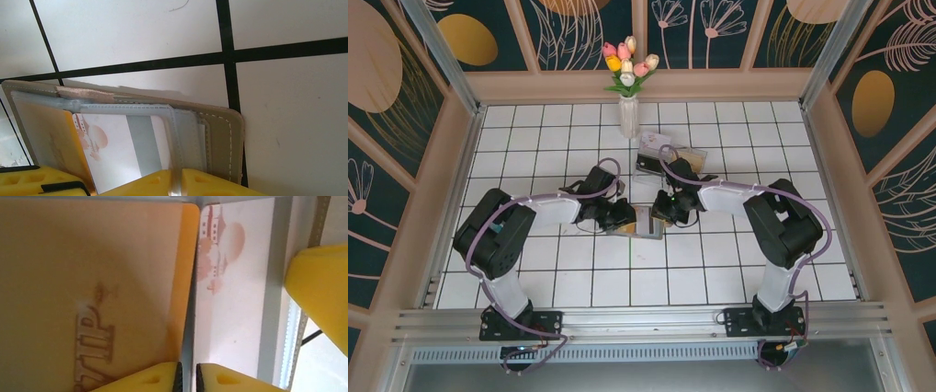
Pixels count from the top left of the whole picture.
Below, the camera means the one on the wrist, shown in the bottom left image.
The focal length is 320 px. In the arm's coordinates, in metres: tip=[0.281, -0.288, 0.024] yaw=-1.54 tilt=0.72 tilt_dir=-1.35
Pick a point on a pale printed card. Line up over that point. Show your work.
Pale printed card: at (240, 299)
Going straight down, the gripper lands at: (180, 370)
Offset right in the picture ≈ 0.026 m
Offset up in the picture ≈ 0.015 m
Picture right, in the arm's axes = (cos(yaw), sin(yaw)) = (cos(-1.54), sin(-1.54)) = (0.031, -1.000)
Picture up, in the arm's axes = (-sin(yaw), cos(yaw)) = (1.000, 0.031)
Move = offset right × picture right + offset up × picture up = 0.026 × (0.031, -1.000) + 0.015 × (1.000, 0.031) = (0.016, -0.026) m
New position = tip + move = (0.281, -0.288) + (0.016, -0.026) = (0.297, -0.314) m
Distance to move = √(0.016² + (-0.026)²) = 0.031 m
Lined up before the move (within 0.02 m)? 0.031 ≥ 0.02, so no
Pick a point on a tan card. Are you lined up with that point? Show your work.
Tan card: at (65, 307)
Going straight down, the gripper lands at: (180, 370)
Offset right in the picture ≈ -0.031 m
Offset up in the picture ≈ 0.032 m
Picture right, in the arm's axes = (cos(yaw), sin(yaw)) = (cos(-1.54), sin(-1.54)) = (0.031, -1.000)
Picture up, in the arm's axes = (-sin(yaw), cos(yaw)) = (1.000, 0.031)
Move = offset right × picture right + offset up × picture up = -0.031 × (0.031, -1.000) + 0.032 × (1.000, 0.031) = (0.031, 0.032) m
New position = tip + move = (0.281, -0.288) + (0.031, 0.032) = (0.312, -0.256) m
Distance to move = √(0.031² + 0.032²) = 0.045 m
Lined up (within 0.02 m)? 0.045 ≥ 0.02, so no
